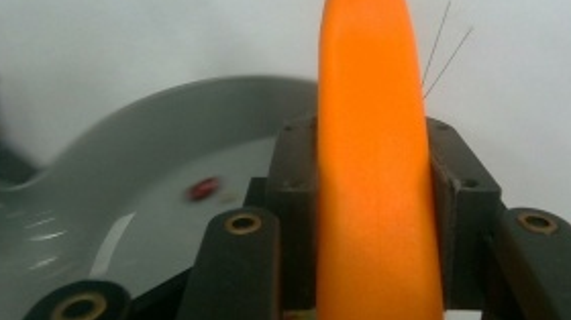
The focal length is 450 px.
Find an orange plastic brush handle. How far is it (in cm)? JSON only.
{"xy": [380, 276], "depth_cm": 7.6}
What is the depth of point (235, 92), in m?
0.202
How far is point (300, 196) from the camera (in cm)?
7.7
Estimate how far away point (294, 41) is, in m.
0.250
